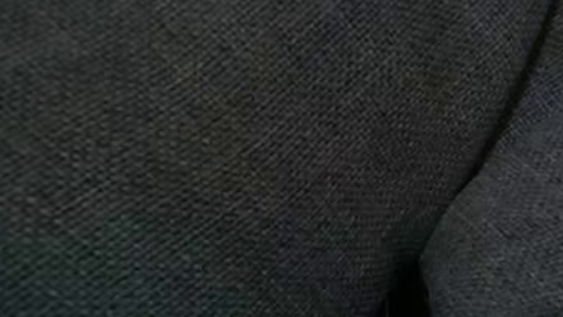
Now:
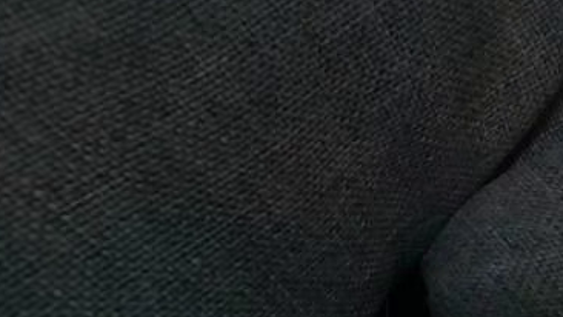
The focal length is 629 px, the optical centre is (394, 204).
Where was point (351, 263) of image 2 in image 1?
moved
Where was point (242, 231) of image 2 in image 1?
moved
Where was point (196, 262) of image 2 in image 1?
moved
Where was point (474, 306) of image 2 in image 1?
moved
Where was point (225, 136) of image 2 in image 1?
moved
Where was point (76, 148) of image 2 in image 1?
moved
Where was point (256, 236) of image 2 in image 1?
moved
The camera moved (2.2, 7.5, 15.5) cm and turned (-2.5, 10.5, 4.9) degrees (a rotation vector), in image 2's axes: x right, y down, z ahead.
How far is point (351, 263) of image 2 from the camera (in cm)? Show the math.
Same point in image 1: it moved, so can't triangulate
Depth ≈ 6.8 cm
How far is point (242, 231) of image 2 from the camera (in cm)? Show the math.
Same point in image 1: it moved, so can't triangulate
Depth ≈ 6.2 cm
